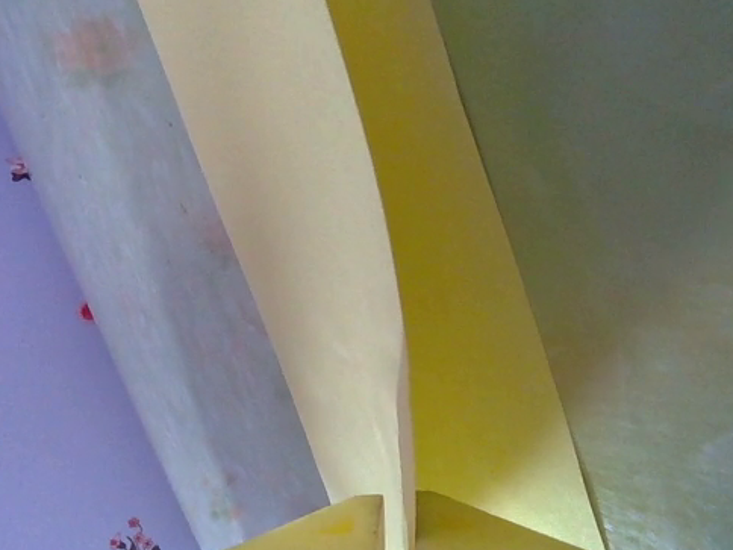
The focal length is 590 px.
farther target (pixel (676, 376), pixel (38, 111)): Pixel (38, 111).
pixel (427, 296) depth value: 0.094 metres.
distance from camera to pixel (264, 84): 0.112 metres.
